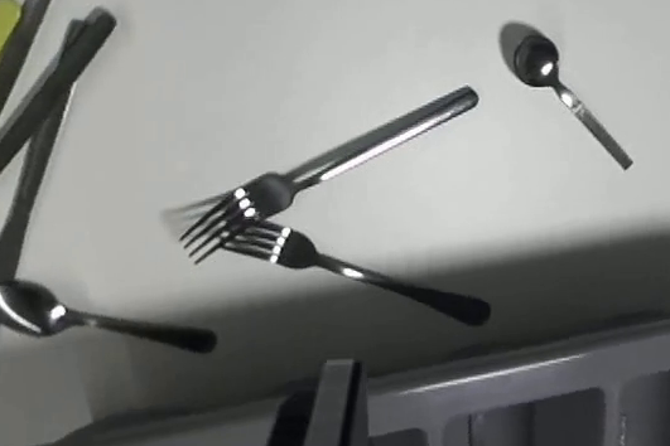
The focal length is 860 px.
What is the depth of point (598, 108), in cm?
58.4
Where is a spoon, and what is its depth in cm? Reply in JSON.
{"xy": [534, 61], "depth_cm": 53.7}
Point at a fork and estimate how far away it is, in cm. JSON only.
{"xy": [271, 243], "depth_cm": 54.8}
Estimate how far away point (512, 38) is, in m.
0.543
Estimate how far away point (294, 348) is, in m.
0.587
